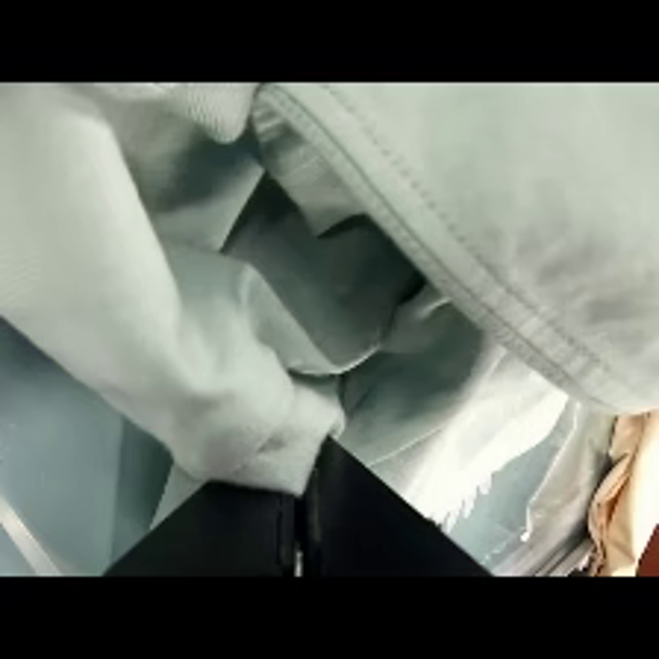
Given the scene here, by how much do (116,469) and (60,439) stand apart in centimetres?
2.1

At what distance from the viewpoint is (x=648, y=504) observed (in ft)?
2.039

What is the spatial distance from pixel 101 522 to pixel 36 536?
19 millimetres

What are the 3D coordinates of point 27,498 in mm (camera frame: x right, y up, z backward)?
(-67, -38, -169)

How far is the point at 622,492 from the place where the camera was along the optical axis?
0.627 m

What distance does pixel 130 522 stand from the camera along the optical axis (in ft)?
0.644

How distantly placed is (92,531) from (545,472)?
1.247ft

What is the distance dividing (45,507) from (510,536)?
1.247ft

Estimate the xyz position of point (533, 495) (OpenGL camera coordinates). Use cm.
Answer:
(15.8, -10.8, -49.1)

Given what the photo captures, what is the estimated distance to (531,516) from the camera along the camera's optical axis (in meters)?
0.501

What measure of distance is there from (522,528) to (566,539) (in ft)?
0.436

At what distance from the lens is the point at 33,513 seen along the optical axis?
172 millimetres

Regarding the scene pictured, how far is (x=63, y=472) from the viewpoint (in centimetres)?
17.4

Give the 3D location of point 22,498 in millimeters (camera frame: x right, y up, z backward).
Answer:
(-68, -38, -168)

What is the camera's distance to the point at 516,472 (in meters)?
0.448

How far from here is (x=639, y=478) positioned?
0.611 meters

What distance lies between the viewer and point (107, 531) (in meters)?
0.191
